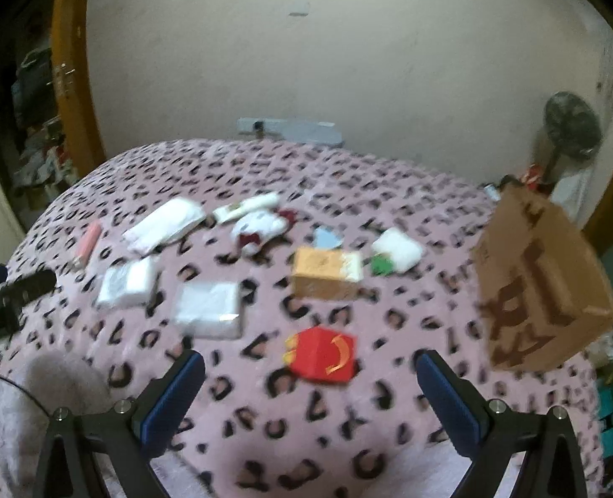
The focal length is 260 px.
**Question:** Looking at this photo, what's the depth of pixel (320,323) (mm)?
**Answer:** Roughly 294mm

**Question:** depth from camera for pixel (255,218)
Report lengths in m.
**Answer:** Roughly 0.354m

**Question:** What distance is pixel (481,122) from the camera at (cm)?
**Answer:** Roughly 101.0cm

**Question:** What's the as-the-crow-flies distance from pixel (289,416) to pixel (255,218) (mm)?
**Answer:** Roughly 254mm

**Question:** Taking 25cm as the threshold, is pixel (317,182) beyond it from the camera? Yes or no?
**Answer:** Yes

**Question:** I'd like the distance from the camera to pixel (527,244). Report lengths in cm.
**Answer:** Roughly 22.1cm

